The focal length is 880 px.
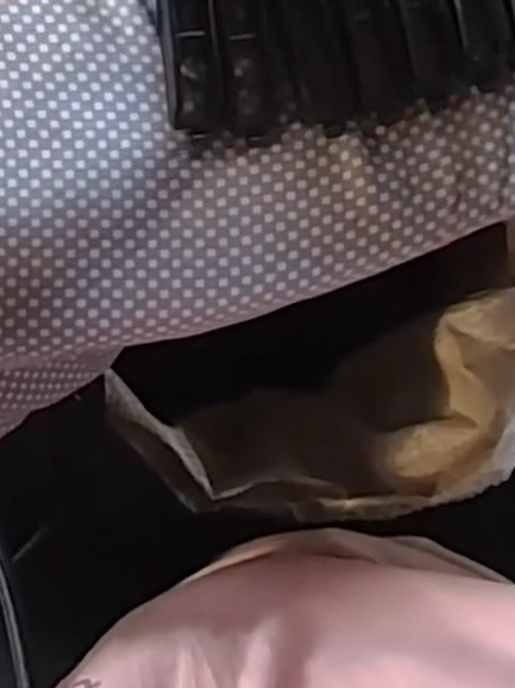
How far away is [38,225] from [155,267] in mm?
42

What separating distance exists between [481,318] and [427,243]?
0.834 feet

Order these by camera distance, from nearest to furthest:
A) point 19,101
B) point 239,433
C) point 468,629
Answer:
point 19,101, point 468,629, point 239,433

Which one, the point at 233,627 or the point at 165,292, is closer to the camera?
the point at 165,292

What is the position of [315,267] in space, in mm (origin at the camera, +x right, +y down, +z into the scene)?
(19, -27, 300)

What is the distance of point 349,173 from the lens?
0.977 ft

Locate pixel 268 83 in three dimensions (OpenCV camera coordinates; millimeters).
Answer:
(4, -89, 295)

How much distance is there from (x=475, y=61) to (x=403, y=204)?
0.055 m

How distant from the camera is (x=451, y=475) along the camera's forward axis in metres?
0.516

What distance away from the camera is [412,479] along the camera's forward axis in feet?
1.801

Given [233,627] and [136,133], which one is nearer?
[136,133]

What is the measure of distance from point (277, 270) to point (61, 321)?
0.075 meters

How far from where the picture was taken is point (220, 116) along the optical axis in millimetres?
293

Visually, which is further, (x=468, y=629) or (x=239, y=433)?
(x=239, y=433)

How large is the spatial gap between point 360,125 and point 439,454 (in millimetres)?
295

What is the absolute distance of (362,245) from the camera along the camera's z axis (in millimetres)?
301

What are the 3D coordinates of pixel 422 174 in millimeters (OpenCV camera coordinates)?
(56, -58, 300)

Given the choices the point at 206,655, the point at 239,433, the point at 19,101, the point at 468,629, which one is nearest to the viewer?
the point at 19,101

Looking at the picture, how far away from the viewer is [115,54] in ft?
0.959

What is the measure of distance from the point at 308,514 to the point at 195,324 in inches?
10.46

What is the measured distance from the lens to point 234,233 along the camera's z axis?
0.972 ft

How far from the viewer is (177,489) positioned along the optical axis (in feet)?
1.776

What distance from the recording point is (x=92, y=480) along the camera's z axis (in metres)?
0.518
